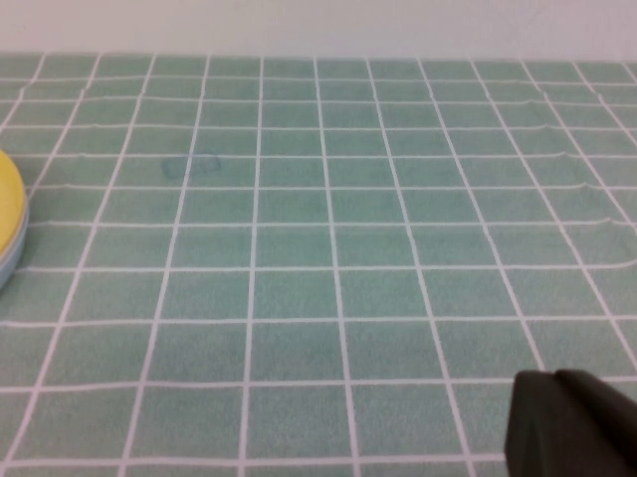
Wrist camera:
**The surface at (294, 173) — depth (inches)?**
Depth: 17 in.

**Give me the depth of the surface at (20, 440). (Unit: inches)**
Looks like 11 in.

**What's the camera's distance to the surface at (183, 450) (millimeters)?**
About 273 mm.

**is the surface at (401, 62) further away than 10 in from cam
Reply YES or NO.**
YES

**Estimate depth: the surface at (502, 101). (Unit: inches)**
Depth: 21 in.

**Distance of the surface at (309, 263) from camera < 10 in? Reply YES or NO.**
NO

